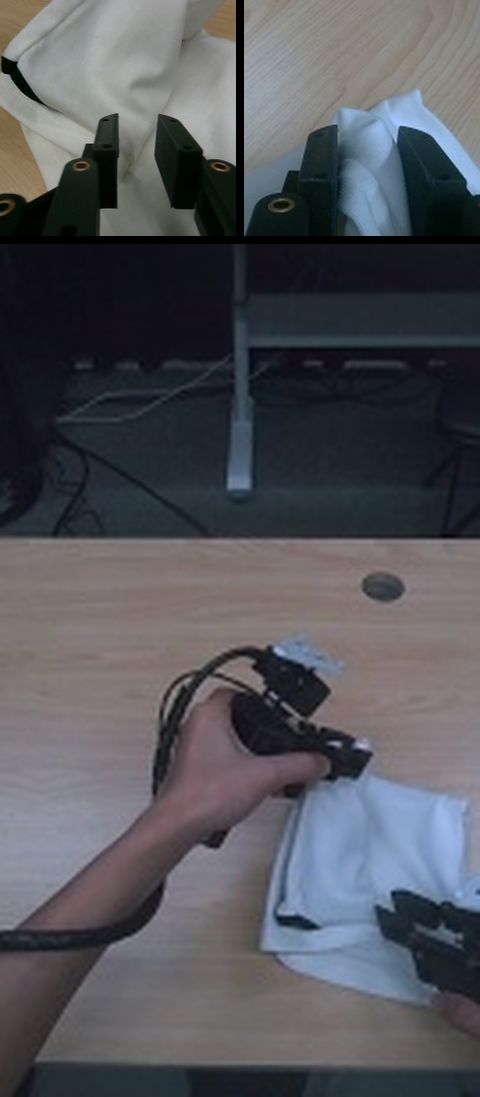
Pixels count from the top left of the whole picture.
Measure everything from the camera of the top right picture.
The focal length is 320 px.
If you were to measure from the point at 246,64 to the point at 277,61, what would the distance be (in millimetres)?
22

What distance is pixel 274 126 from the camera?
0.647 feet

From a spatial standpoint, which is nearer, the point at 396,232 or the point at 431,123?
the point at 396,232

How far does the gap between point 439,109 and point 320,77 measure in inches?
3.64

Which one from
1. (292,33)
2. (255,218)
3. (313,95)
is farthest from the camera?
(292,33)

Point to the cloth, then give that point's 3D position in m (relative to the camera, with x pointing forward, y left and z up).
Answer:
(370, 193), at (0.084, -0.002, -0.020)

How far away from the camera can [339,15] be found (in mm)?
264

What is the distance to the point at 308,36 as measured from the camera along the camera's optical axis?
0.243m

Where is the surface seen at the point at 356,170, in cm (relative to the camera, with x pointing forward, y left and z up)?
(8.8, 0.2, -1.4)

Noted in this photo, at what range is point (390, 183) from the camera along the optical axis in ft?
0.287

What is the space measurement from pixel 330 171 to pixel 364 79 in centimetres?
17.0

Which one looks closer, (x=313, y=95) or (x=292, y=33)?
(x=313, y=95)

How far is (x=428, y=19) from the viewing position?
0.297m

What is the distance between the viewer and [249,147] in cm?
18.6

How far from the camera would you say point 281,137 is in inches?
7.70

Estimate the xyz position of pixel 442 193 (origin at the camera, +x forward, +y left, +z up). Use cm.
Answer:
(7.2, -1.7, -1.7)

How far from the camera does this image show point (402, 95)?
241 mm
